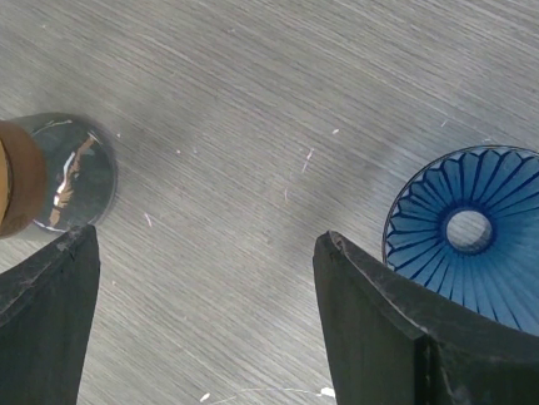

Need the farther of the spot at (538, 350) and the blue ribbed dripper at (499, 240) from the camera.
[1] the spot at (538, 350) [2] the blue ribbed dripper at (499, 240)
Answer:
[2]
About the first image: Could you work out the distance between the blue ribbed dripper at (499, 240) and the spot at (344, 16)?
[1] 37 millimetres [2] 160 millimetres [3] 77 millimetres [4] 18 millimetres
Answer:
[2]
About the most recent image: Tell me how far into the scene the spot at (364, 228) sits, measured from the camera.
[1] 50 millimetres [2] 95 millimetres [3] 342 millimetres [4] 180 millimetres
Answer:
[3]
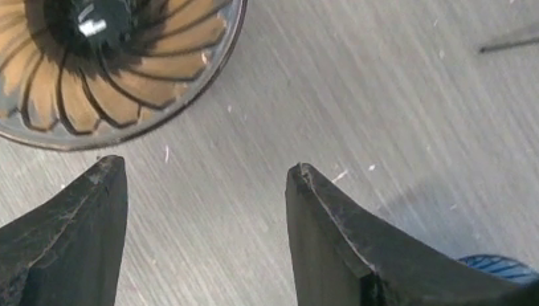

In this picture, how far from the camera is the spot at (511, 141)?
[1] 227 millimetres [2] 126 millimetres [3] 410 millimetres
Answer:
[3]
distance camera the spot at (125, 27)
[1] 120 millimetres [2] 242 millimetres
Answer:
[2]
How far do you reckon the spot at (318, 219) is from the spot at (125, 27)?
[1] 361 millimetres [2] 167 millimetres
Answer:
[2]
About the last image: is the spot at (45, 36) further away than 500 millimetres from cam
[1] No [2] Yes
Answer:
[1]
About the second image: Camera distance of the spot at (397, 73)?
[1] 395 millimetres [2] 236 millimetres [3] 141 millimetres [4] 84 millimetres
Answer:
[1]
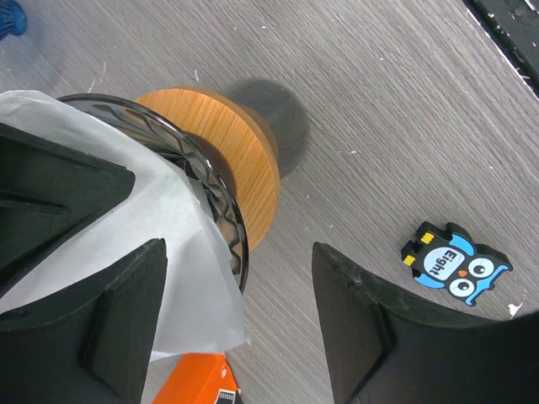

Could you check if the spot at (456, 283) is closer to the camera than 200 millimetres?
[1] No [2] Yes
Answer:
[1]
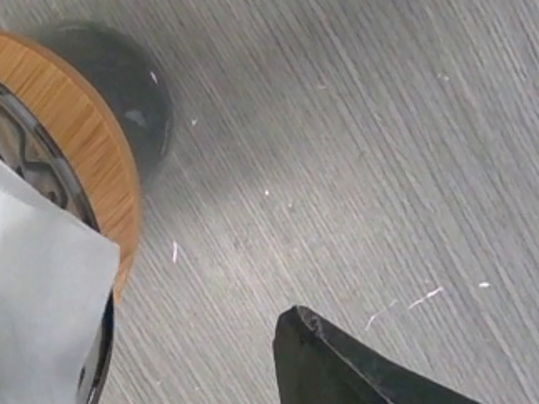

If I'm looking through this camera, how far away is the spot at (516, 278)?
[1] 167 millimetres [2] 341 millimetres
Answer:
[2]
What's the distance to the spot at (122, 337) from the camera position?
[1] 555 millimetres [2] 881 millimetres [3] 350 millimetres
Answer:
[3]
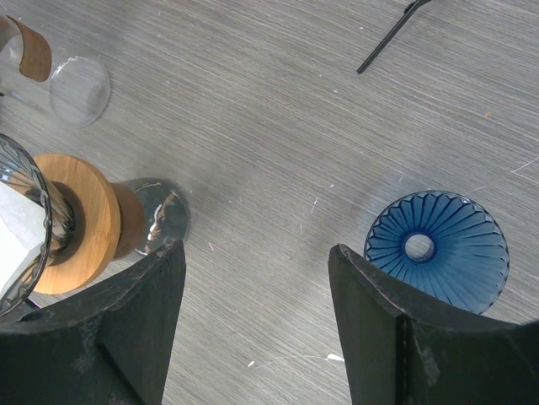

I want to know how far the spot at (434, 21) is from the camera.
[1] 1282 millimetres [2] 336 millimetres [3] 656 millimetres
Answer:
[2]
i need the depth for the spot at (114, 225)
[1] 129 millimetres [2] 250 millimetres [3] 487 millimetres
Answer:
[2]
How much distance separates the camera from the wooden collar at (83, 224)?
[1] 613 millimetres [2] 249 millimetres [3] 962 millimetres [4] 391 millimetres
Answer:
[2]
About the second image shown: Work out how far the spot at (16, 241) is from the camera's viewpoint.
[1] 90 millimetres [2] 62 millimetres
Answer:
[1]
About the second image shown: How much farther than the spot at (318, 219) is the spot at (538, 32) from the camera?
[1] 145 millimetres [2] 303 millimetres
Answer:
[2]
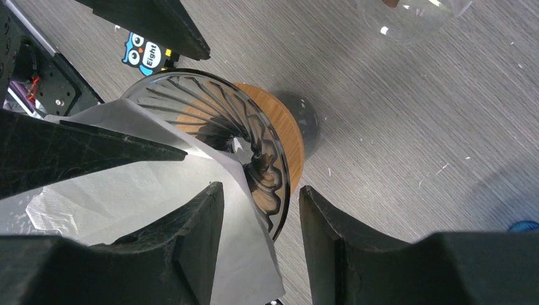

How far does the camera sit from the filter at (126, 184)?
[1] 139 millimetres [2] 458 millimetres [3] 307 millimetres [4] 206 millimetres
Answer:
[1]
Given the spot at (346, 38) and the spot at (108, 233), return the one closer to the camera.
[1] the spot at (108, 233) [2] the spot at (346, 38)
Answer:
[1]
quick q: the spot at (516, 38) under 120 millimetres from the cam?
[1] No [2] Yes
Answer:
[1]
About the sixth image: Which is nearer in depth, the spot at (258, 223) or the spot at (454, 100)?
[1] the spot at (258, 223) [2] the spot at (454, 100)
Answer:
[1]
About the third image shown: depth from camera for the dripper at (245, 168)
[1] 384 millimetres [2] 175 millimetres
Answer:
[2]
